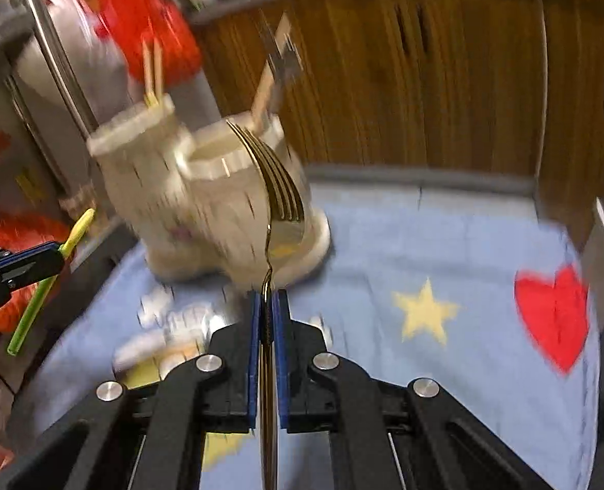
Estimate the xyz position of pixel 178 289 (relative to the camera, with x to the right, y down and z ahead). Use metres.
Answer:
(-0.115, 0.043, 0.281)

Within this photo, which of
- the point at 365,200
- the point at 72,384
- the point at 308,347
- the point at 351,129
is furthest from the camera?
the point at 365,200

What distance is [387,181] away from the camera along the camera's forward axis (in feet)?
3.69

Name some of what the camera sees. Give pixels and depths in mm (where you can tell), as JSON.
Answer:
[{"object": "holder", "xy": [184, 206], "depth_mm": 216}, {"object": "gold fork", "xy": [275, 191]}, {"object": "blue cartoon cloth", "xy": [447, 258], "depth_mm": 232}]

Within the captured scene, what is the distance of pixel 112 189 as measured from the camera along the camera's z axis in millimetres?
213

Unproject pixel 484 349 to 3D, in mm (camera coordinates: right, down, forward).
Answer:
(119, 68, 173)

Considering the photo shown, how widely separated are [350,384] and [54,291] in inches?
20.59

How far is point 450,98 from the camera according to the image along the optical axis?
803mm

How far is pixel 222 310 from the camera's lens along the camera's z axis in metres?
0.25

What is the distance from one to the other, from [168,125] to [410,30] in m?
0.82

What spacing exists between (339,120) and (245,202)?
3.054 ft

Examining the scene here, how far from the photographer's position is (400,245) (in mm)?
256

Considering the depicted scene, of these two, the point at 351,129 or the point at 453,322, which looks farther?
the point at 351,129

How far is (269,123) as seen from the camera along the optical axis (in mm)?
215

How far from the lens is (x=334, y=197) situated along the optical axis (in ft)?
3.90

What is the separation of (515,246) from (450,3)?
77.1 cm

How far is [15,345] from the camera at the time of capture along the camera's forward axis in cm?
14.1

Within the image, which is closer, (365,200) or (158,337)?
(158,337)
